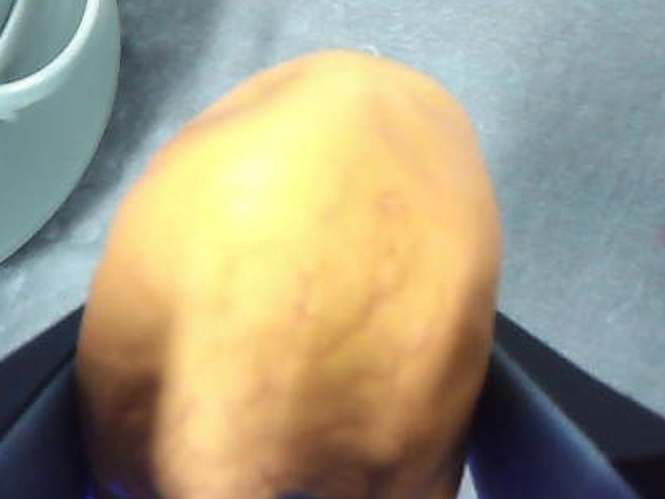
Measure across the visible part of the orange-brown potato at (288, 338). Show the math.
Physical size ≈ 6.0 cm
Edge pixels: (288, 61), (288, 493)
Apparent size = 493 - 61 = 432 px
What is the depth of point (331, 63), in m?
0.111
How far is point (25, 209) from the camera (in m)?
0.327
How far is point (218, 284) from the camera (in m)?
0.092
